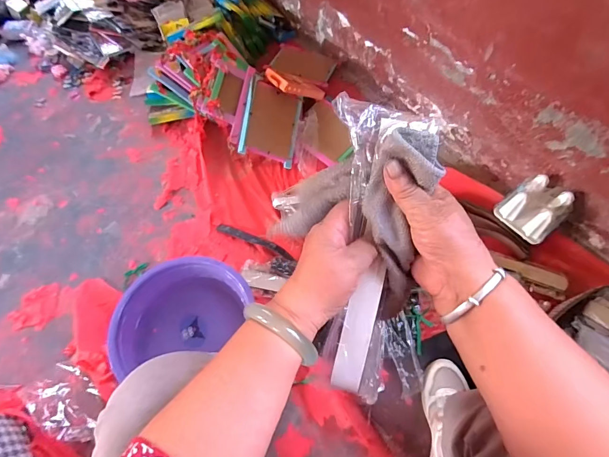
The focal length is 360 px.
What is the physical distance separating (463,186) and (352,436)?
0.631 metres

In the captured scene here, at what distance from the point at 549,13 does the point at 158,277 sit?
0.918m

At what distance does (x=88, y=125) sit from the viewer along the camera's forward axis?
115.6 centimetres

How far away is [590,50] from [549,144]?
0.209 m

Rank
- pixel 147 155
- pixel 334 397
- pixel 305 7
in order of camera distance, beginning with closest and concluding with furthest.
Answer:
pixel 334 397, pixel 147 155, pixel 305 7

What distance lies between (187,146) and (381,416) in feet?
2.884

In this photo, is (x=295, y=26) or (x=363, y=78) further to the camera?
(x=295, y=26)

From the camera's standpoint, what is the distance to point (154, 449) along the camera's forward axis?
0.251 m

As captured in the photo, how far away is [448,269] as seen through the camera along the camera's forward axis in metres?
0.289

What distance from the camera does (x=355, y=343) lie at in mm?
333

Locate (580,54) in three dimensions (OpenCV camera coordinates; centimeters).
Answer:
(49.6, -31.3, 65.0)

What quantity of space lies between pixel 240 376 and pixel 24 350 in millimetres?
852

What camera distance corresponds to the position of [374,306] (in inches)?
13.08

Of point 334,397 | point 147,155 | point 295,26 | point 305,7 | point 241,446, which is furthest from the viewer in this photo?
point 295,26

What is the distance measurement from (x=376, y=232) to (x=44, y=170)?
114.0 cm

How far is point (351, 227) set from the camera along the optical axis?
0.321m

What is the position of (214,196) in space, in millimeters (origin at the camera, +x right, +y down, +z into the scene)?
(-249, -89, 1004)

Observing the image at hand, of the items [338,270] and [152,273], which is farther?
[152,273]

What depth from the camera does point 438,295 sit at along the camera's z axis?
0.305 metres

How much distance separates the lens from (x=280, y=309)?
0.297m

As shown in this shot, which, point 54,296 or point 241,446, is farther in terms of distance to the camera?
point 54,296

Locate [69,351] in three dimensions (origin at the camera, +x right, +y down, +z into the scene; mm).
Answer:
(-522, 274, 812)

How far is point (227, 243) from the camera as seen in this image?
3.060 feet
